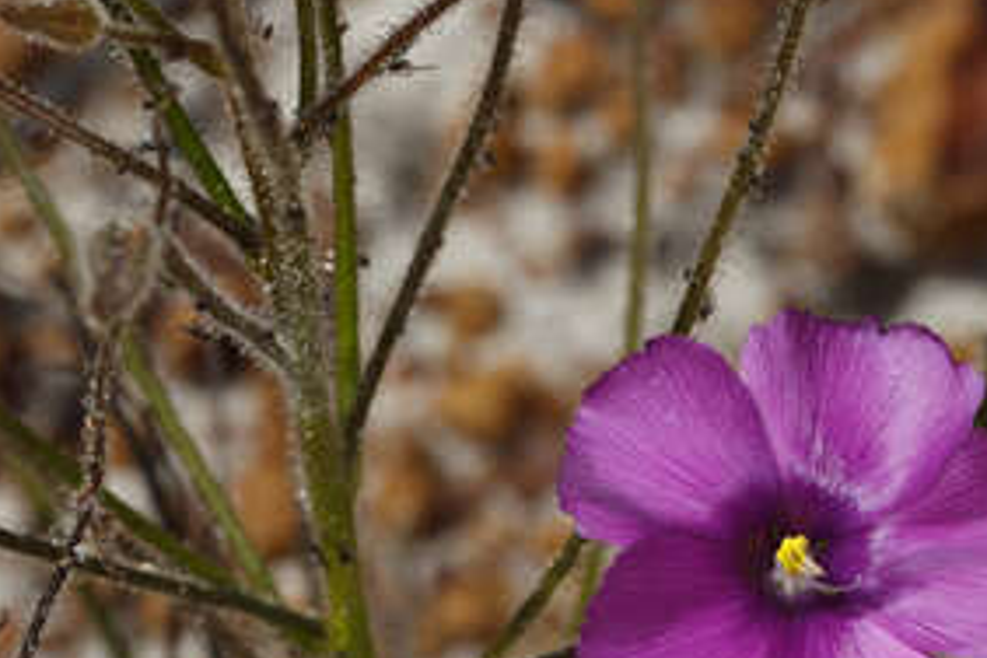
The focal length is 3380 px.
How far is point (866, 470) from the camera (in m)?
0.202
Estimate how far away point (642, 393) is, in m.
0.192
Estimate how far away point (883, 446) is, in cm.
20.1
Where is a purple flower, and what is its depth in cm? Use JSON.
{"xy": [806, 540], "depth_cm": 20.5}
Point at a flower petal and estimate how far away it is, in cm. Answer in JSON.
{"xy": [859, 404], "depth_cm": 20.0}
